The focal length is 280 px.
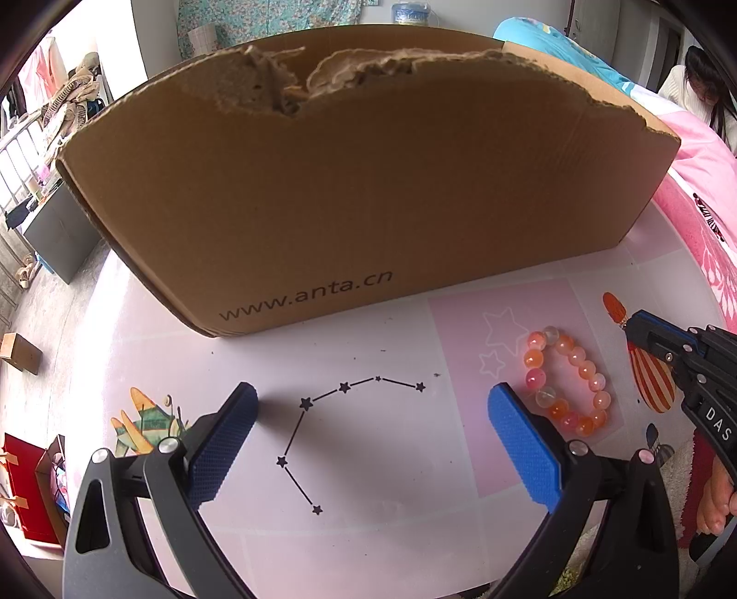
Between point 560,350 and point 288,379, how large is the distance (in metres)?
0.132

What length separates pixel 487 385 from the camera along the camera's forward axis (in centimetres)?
11.4

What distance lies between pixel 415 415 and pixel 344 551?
0.064 meters

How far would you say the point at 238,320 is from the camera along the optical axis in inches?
4.51

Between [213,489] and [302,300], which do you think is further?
[302,300]

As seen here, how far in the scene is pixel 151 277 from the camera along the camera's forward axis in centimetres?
7.8

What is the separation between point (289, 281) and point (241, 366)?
1.94 inches

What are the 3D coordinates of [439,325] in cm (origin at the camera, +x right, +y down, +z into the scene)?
(3.3, 0.7, 12.9)

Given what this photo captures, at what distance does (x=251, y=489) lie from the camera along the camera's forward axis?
9.2cm

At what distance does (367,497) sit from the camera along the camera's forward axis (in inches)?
3.63

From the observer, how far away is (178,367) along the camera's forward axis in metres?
0.118

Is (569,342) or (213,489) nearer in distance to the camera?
(213,489)

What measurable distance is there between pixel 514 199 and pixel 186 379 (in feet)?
0.543

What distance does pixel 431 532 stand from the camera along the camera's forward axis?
83 millimetres

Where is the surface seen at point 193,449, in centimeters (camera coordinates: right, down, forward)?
(-5.0, 4.0, 6.3)

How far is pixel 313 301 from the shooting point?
0.389 feet

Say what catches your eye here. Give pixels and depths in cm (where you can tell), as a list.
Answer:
- cardboard box (359,184): 7.4 cm
- smooth printed table (378,484): 9.5 cm
- bracelet (568,380)
